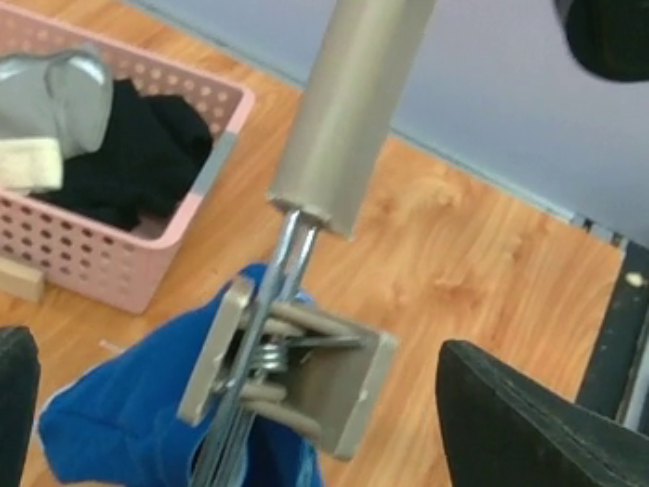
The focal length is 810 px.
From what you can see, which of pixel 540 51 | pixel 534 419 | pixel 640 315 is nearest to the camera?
pixel 534 419

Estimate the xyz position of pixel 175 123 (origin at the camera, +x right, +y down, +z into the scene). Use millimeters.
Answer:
(-114, -90, 599)

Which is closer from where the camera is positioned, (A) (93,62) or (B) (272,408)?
(B) (272,408)

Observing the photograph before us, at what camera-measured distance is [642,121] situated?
31.31 inches

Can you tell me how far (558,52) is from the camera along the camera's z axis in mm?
792

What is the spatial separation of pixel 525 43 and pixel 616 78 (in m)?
0.49

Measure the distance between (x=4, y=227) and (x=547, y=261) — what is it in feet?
1.52

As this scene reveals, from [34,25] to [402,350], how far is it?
0.41 meters

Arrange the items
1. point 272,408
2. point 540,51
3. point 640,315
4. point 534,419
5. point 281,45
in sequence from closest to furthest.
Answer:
point 534,419
point 272,408
point 640,315
point 540,51
point 281,45

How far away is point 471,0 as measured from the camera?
2.622 ft

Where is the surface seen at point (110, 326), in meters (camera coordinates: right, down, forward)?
(-0.153, 0.059, 0.556)

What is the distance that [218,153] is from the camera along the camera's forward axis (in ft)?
1.93

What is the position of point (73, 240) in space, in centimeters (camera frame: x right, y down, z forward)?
(-16.8, -0.2, 52.1)

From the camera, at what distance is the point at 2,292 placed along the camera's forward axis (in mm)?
551

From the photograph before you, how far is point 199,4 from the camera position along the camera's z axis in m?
0.94

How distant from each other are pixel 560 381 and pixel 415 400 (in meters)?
0.12

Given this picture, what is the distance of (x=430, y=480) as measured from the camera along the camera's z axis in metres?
0.54

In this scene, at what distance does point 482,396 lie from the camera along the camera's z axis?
0.12 meters

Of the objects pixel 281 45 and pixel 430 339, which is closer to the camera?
pixel 430 339

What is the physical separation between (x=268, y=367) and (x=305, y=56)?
2.680ft

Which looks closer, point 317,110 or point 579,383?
point 317,110

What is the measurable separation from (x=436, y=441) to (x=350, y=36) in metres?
0.48

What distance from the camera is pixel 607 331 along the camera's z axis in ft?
2.34
